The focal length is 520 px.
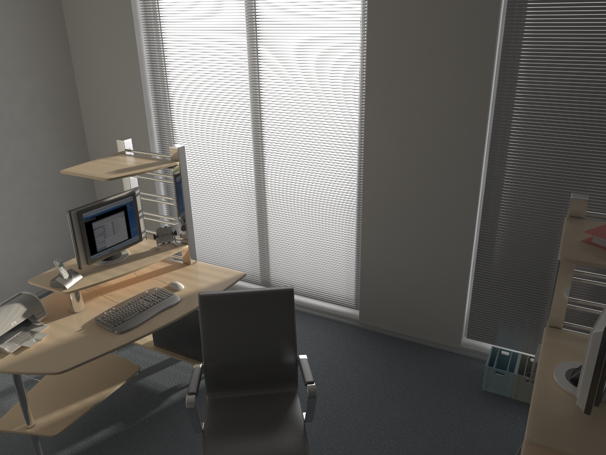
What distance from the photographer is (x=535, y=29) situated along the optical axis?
299 centimetres

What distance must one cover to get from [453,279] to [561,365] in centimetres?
142

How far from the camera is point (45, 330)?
293cm

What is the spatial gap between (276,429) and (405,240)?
1785 mm

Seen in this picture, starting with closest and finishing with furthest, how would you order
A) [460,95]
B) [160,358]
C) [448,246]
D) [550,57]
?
[550,57], [460,95], [448,246], [160,358]

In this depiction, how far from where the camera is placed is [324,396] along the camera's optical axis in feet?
11.4

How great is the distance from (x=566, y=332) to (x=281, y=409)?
1.45 m

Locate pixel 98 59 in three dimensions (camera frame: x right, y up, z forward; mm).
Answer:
(-1768, 1451, 4538)

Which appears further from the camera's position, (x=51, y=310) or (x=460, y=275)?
(x=460, y=275)

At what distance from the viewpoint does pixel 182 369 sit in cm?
375

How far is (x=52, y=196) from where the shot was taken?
4.74 metres

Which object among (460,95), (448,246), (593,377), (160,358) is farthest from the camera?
(160,358)

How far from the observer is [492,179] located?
3.40 m

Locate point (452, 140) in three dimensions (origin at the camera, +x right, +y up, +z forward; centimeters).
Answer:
(96, 56, 337)

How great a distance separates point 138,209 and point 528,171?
2.51m

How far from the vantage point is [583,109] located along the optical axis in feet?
9.92

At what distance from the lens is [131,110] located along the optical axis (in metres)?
4.57

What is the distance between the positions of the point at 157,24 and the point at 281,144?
1.41 meters

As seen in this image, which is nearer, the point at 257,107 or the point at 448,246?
the point at 448,246

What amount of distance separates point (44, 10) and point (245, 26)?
181 centimetres

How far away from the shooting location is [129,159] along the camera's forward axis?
135 inches

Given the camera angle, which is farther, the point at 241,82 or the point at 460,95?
the point at 241,82

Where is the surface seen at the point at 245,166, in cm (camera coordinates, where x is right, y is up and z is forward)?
(-47, 49, 428)
